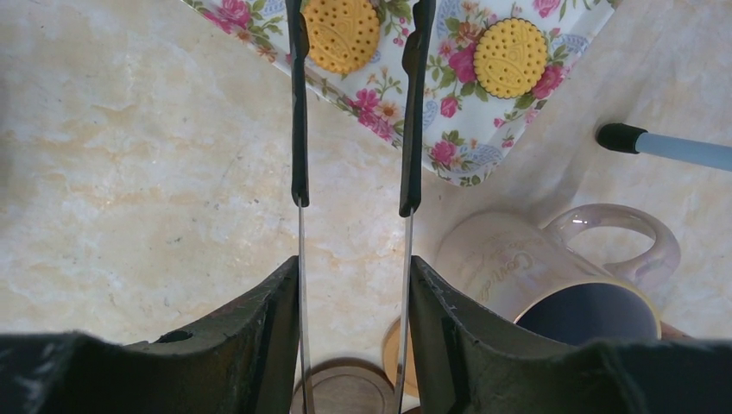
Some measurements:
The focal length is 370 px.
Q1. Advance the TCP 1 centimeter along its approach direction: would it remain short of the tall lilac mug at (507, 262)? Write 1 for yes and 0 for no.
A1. 1

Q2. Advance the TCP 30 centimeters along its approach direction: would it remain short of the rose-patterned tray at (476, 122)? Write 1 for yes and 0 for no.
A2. 0

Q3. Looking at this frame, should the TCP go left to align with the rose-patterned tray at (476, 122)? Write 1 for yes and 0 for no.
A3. 0

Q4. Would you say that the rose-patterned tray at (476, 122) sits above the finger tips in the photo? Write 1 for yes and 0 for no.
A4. 1.

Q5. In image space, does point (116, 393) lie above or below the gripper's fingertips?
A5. Below.

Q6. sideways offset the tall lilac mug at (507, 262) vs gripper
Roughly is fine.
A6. Right: 8 centimeters.

